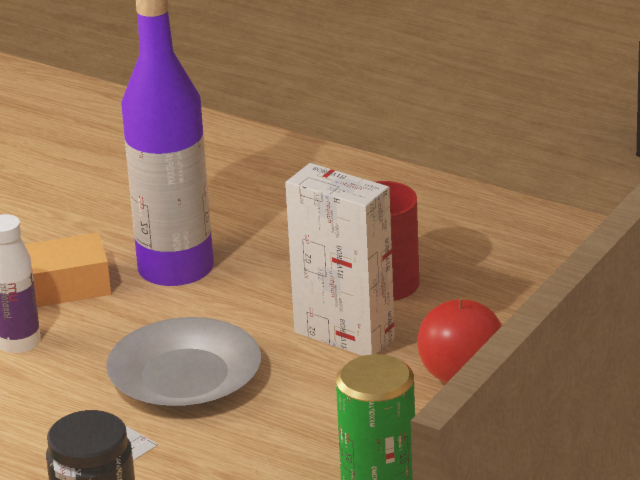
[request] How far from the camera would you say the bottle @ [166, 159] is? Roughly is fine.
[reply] 2.4 metres
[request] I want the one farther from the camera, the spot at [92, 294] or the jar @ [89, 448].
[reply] The spot at [92, 294]
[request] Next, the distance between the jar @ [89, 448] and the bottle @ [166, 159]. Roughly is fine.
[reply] 0.4 metres
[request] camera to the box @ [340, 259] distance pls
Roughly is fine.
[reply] 2.3 metres
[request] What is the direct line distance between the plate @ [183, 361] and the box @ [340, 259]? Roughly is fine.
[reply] 0.2 metres
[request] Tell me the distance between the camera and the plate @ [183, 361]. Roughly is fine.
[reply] 2.4 metres
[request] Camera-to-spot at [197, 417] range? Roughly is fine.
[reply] 2.3 metres
